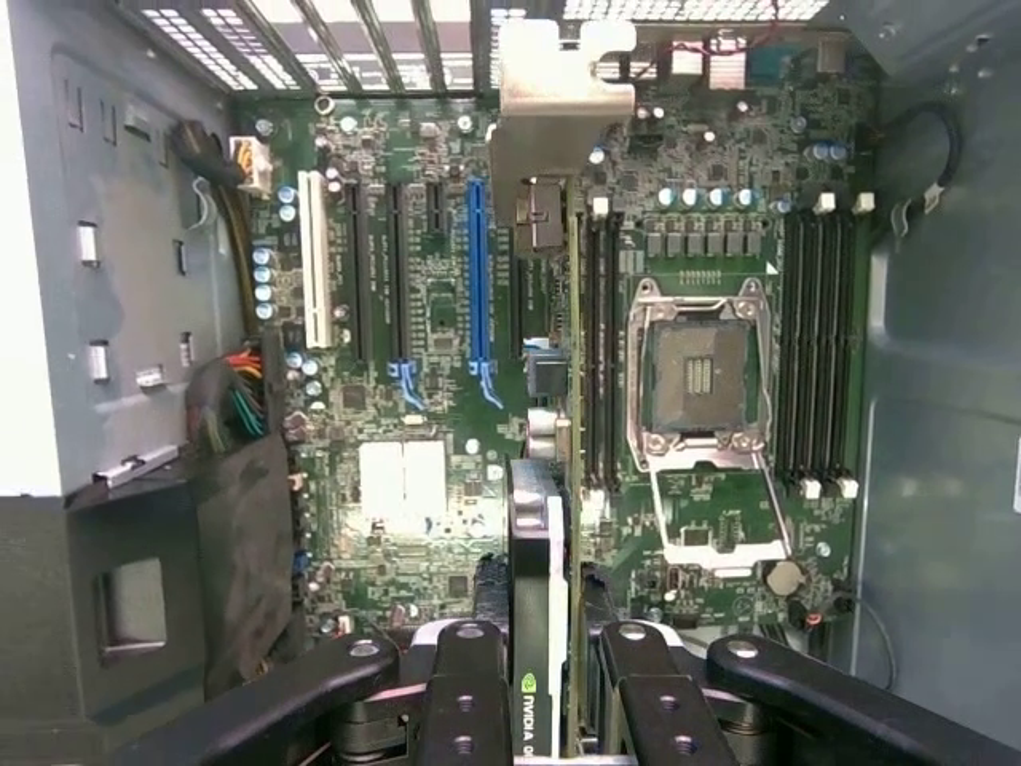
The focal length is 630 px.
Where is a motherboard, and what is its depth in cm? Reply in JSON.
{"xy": [721, 211], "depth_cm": 32.4}
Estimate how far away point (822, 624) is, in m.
0.366
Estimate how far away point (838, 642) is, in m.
0.362
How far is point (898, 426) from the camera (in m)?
0.312
